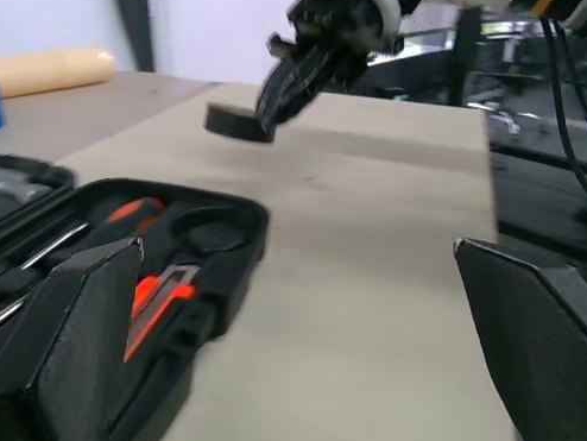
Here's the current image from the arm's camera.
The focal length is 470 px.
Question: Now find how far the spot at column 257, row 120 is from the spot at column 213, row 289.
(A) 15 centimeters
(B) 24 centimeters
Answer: (A) 15 centimeters

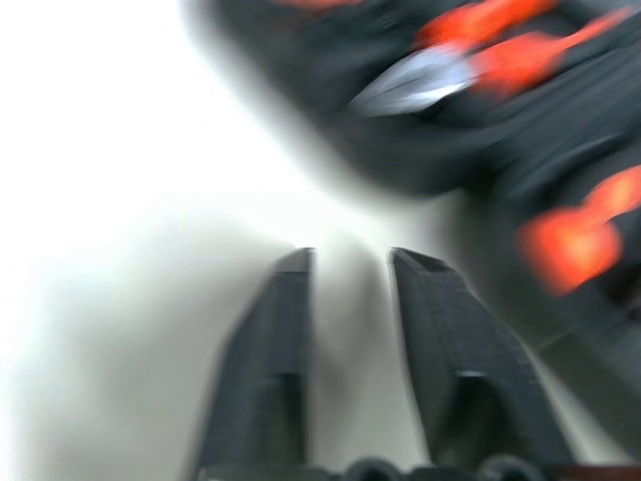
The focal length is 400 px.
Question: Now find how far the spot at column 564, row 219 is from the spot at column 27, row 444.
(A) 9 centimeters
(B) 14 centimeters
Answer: (B) 14 centimeters

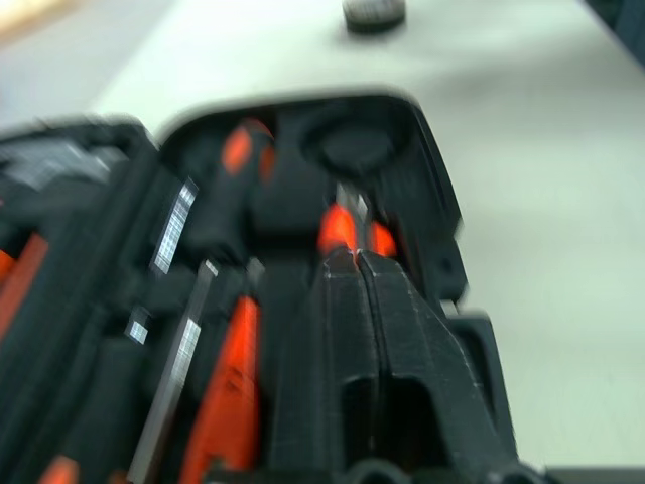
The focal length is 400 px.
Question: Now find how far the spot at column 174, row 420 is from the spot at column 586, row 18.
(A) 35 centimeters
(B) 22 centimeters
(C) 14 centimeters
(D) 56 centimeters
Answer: (A) 35 centimeters

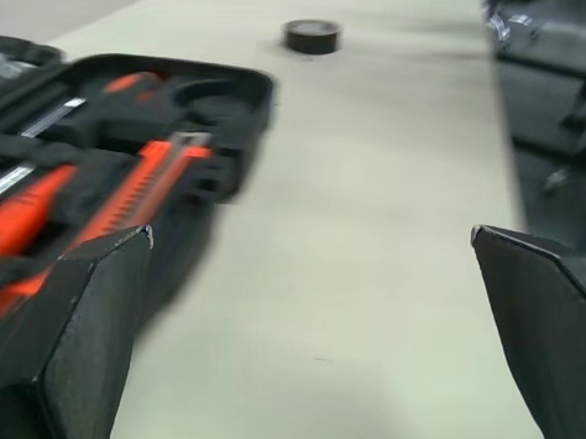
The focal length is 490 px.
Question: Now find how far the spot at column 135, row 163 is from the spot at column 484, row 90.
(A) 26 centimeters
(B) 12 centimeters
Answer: (A) 26 centimeters

